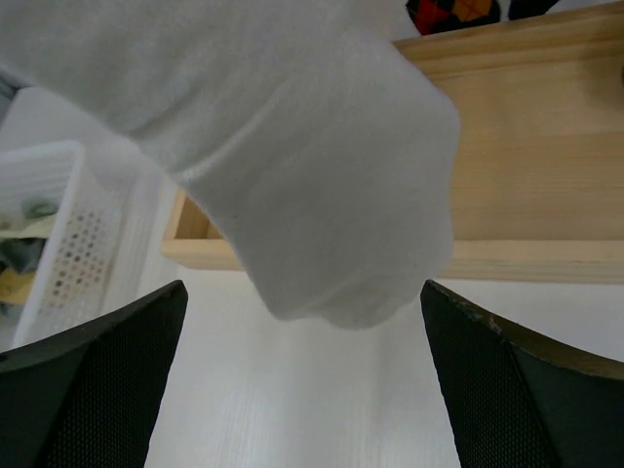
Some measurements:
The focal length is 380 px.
How much distance separates the camera from the spot at pixel <209, 353> (inches)? Return JSON. -> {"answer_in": 14.8}
what is distance of the spot at pixel <114, 388> to the camera
In inches, please. Return JSON. -> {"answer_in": 3.7}
the spot at pixel <447, 37> further from lens than the spot at pixel <572, 372>
Return JSON. -> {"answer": true}
